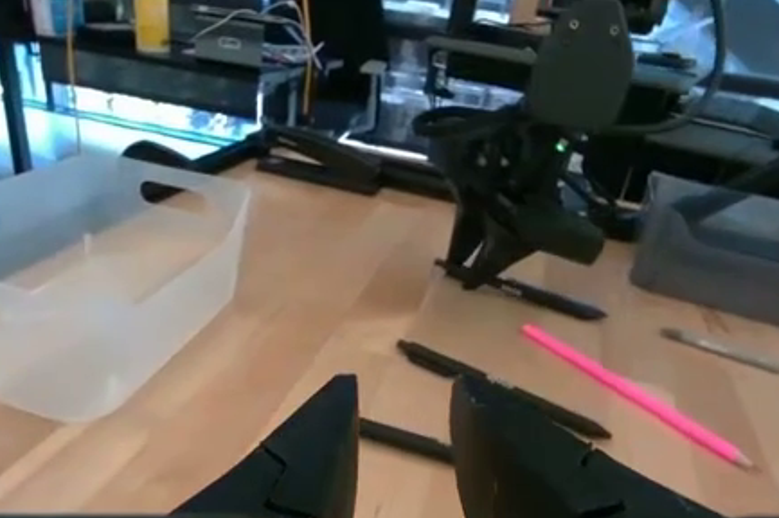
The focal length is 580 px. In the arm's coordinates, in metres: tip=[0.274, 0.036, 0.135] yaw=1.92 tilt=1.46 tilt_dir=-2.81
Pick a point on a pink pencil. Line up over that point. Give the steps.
Pink pencil: at (608, 378)
Spot straight below the gripper: below the picture
Error right in the picture ≈ 0.193 m
Error up in the picture ≈ 0.250 m
Picture right, in the arm's axes = (cos(yaw), sin(yaw)) = (cos(1.92), sin(1.92)) = (-0.342, 0.940)
Picture up, in the arm's axes = (-sin(yaw), cos(yaw)) = (-0.940, -0.342)
Move = error right × picture right + error up × picture up = 0.193 × (-0.342, 0.940) + 0.250 × (-0.940, -0.342) = (-0.301, 0.096) m
Goal = tip + move = (0.274, 0.036) + (-0.301, 0.096) = (-0.027, 0.132) m
Length of the move = √((-0.301)² + 0.096²) = 0.316 m
Lined up before the move (within 0.02 m)? 0.316 ≥ 0.02, so no
